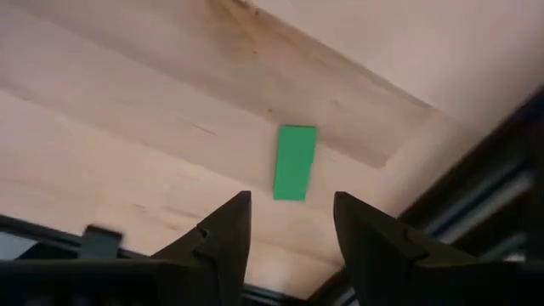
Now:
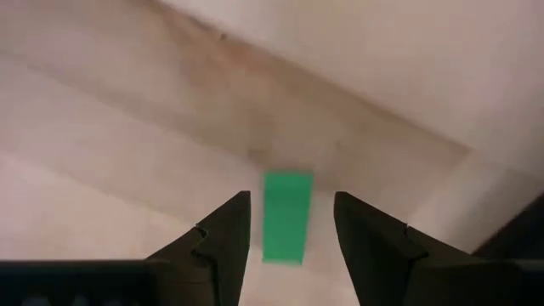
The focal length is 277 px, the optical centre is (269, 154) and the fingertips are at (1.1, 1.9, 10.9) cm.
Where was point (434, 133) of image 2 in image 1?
[408, 96]
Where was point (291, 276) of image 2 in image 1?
[295, 212]
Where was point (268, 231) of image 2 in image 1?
[279, 176]
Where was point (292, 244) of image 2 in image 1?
[297, 186]
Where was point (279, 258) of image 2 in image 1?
[286, 199]
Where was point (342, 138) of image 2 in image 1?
[340, 99]
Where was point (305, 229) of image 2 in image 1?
[309, 173]
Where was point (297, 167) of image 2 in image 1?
[305, 123]
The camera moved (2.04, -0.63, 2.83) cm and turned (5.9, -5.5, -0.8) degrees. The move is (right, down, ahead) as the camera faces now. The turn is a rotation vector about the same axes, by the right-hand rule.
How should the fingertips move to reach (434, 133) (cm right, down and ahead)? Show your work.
Same point in image 1: (408, 96)
Lens distortion: small
Corrected for the turn = (408, 96) rotated by (-5.9, 5.5, 0.8) degrees = (441, 125)
Parallax in y = 125 − 133 = -8 px, too small to triangulate
Depth by eye ≈ 9.2 cm
Right of the camera = (x − centre x) × depth ÷ focal length = (434 − 269) × 9.2 ÷ 277 = 5.5 cm
Down from the camera = (y − centre y) × depth ÷ focal length = (133 − 154) × 9.2 ÷ 277 = -0.7 cm
From the fingertips = (right, down, depth) − fingertips = (5.5, -0.7, 9.2) − (1.1, 1.9, 10.9) = (4.4, -2.6, -1.7) cm
Between the fingers? no
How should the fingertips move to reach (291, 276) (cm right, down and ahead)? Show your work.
Same point in image 1: (295, 212)
Lens distortion: small
Corrected for the turn = (295, 212) rotated by (-5.9, 5.5, 0.8) degrees = (322, 244)
Parallax in y = 244 − 276 = -32 px
Pixels from centre = 244 − 154 = 90 px
Depth = (focal length × move down − pixels from centre × move ahead) ÷ parallax = (277 × (-0.63) − 90 × 2.83) ÷ (-32) = (-174.51 − 254.7) ÷ (-32) = -429.21 ÷ (-32) = 13.4 cm
Right of the camera = (x − centre x) × depth ÷ focal length = (291 − 269) × 13.4 ÷ 277 = 1.1 cm
Down from the camera = (y − centre y) × depth ÷ focal length = (276 − 154) × 13.4 ÷ 277 = 5.9 cm
From the fingertips = (right, down, depth) − fingertips = (1.1, 5.9, 13.4) − (1.1, 1.9, 10.9) = (0.0, 4.0, 2.5) cm
Between the fingers? no
